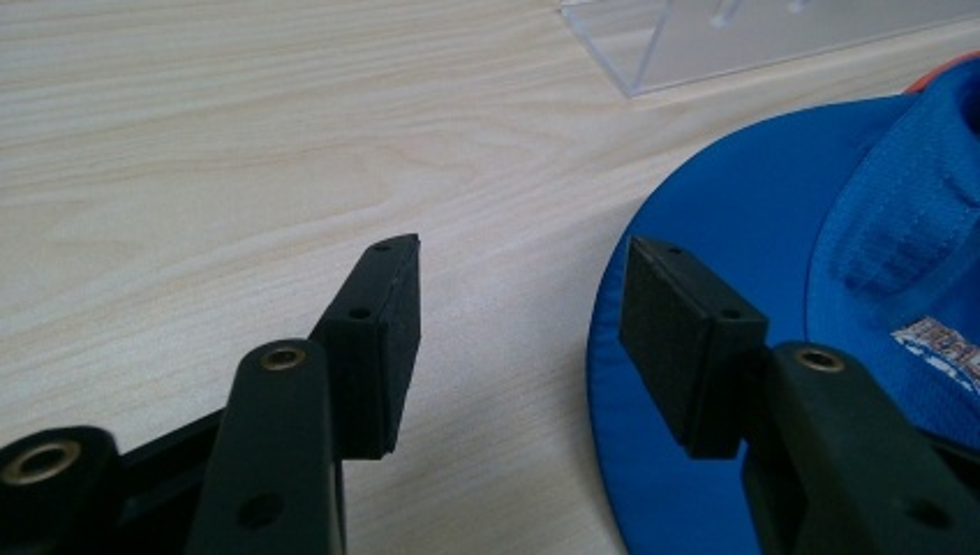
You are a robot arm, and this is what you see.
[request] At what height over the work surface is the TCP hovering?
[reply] The tips are 36 millimeters up.
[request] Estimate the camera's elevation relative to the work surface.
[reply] The camera is at 131 millimeters.
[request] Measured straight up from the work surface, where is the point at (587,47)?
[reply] It's 0 millimeters up.
